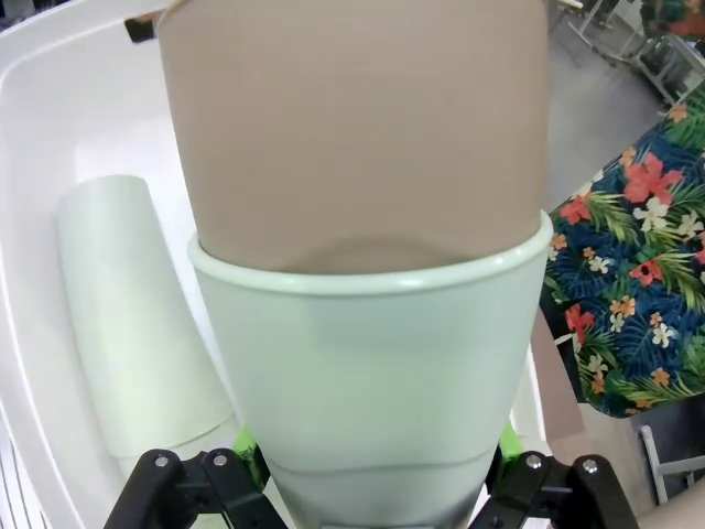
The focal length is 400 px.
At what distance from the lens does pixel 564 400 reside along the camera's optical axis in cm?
44.5

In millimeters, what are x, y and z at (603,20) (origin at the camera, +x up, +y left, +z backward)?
(3474, -3381, -3737)

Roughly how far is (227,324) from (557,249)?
0.585m

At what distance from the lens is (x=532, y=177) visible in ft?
0.198

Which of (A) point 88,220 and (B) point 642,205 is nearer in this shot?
(A) point 88,220

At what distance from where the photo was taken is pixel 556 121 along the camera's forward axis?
235.1 cm

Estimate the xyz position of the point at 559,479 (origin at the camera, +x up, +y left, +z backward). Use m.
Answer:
(-0.053, -0.054, -0.084)

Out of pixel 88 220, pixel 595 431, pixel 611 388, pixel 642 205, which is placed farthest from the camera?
pixel 595 431

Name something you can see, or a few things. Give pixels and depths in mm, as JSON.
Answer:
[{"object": "brown cup", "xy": [353, 122], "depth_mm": 50}, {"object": "lowest mint cup", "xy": [375, 375], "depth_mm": 63}]

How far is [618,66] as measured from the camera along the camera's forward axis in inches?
132.39

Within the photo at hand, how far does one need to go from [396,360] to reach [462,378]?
14 mm

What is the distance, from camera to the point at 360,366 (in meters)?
0.062

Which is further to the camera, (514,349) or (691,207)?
(691,207)

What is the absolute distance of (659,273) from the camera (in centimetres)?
39.8

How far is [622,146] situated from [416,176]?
11.127 feet

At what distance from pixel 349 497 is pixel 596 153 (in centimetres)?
295.5

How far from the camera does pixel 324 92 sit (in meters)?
0.048

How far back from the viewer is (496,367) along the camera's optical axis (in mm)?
69
